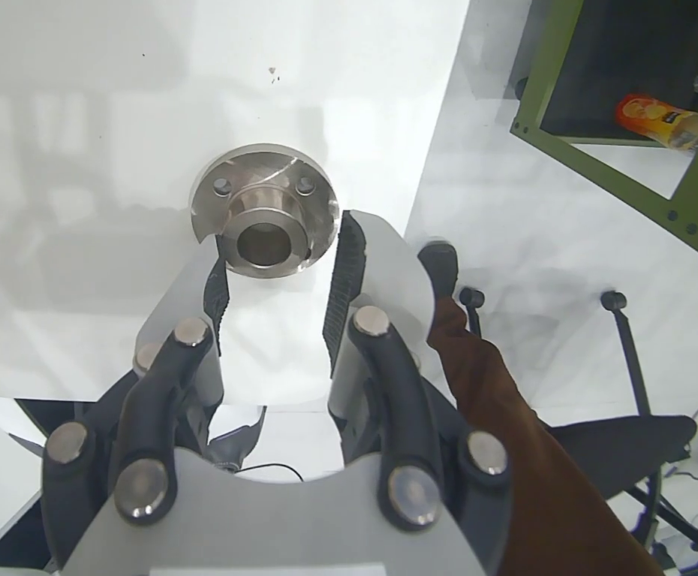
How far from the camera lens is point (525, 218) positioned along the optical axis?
3.122 ft

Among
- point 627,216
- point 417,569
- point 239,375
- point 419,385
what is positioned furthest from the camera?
point 627,216

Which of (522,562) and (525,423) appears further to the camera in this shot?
(525,423)

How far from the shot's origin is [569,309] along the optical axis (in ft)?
4.006

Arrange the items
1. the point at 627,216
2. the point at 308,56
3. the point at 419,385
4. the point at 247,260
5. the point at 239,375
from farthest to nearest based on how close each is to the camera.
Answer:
the point at 627,216 → the point at 239,375 → the point at 247,260 → the point at 308,56 → the point at 419,385

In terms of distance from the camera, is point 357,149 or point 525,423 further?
point 525,423

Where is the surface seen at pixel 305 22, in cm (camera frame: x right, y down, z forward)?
(-1.2, -7.7, 9.6)

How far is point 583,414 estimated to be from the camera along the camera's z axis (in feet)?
5.568

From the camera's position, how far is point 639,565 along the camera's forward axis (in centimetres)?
52.2

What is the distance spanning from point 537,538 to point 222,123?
0.716 m

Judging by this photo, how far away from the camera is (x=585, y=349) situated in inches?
54.40

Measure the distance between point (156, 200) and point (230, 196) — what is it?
32mm

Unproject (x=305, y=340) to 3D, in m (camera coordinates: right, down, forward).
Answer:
(-0.024, 0.028, 0.191)

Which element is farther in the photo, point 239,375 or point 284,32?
point 239,375

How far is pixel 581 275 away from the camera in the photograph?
1131 mm

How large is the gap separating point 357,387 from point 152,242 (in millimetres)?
105

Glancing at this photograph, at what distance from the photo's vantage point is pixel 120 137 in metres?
0.107

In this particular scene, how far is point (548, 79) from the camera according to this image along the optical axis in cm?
57.7

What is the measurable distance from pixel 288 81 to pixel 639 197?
0.528 meters

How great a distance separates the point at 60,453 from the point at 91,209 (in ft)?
0.323

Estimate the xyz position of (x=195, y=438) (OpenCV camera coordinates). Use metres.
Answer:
(-0.032, 0.031, 0.074)

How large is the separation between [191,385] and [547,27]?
0.732 m

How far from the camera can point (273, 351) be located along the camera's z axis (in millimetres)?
192
